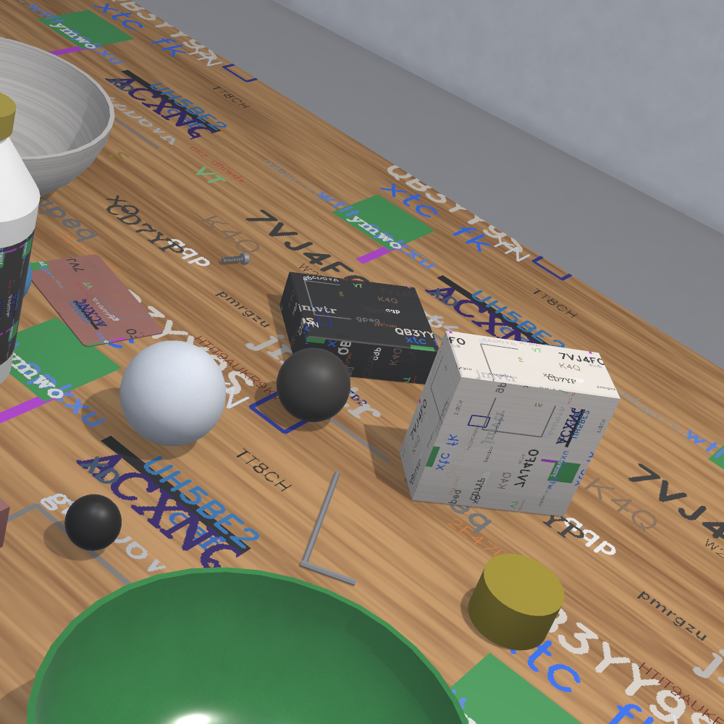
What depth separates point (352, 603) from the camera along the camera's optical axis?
24.42 inches

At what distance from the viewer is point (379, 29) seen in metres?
3.67

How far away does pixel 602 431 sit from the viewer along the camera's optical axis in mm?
768

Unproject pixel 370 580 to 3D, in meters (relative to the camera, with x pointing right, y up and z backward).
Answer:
(0.004, -0.112, -0.717)

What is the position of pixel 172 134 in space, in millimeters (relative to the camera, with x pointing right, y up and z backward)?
(-142, 171, -1049)

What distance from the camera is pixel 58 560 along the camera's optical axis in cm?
66.8

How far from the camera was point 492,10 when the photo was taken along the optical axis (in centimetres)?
349.0

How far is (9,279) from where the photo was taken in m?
0.71

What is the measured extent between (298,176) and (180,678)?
522mm

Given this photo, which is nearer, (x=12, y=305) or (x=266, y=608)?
(x=266, y=608)

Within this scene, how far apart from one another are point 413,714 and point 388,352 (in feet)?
0.97

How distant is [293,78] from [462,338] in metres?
2.77

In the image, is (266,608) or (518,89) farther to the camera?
(518,89)

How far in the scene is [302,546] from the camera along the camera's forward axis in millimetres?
724

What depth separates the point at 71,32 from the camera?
1.14 metres

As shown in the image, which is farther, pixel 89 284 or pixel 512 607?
pixel 89 284
